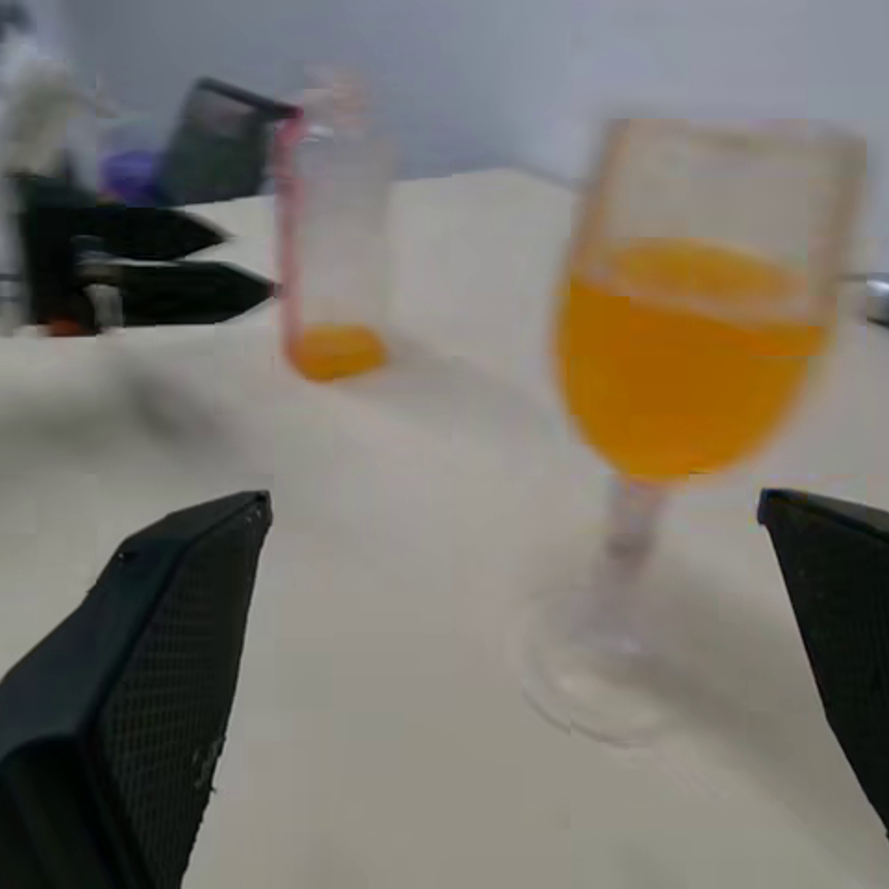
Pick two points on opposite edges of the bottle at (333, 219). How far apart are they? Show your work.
Actual span: about 15.8 cm
Edges: (333, 76), (333, 378)
Span in pixels = 378 - 76 = 302 px
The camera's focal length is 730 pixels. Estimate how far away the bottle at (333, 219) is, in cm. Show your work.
Distance = focal length * actual span / span in pixels = 730 * 15.8 / 302 = 38.2 cm
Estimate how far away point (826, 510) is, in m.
0.09
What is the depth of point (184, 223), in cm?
37.3
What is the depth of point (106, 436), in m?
0.35
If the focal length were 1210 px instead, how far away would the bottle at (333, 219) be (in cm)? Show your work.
Distance = focal length * actual span / span in pixels = 1210 * 15.8 / 302 = 63.3 cm
